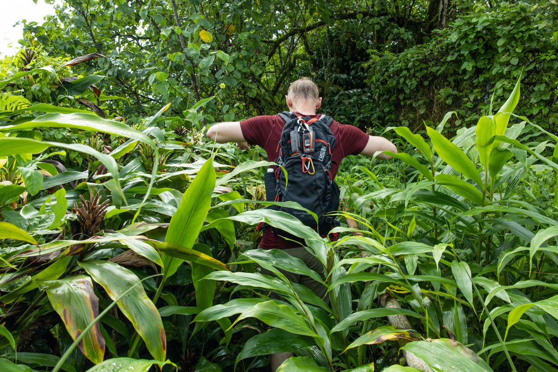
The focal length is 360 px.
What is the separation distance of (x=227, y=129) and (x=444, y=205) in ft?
3.86

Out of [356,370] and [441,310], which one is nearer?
[356,370]

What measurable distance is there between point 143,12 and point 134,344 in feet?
10.4

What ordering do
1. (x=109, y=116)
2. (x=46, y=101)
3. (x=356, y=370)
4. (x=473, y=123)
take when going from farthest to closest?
(x=473, y=123), (x=109, y=116), (x=46, y=101), (x=356, y=370)

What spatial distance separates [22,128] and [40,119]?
3cm

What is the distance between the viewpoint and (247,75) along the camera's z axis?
14.0ft

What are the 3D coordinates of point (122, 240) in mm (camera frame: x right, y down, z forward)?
(-316, 110, 716)

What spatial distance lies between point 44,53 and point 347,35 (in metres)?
5.72

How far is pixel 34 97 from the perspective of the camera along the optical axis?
146cm

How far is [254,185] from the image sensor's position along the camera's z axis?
75.9 inches

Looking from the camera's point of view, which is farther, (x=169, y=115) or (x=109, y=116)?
(x=169, y=115)

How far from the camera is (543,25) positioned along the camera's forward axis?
347 centimetres

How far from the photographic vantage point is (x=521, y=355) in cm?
77

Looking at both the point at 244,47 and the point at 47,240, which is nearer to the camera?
the point at 47,240

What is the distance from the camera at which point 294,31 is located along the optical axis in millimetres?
5430

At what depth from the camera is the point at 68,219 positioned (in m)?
0.81

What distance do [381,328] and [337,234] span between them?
87cm

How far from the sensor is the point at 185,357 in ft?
3.21

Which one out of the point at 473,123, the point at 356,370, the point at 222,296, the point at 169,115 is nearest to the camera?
the point at 356,370

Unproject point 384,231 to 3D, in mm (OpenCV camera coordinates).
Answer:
(509, 217, 1710)

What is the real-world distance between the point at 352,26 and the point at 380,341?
5.50 metres

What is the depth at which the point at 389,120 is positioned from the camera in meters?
5.57

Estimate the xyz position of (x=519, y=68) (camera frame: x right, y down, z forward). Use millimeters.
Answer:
(2495, -1215, 3686)
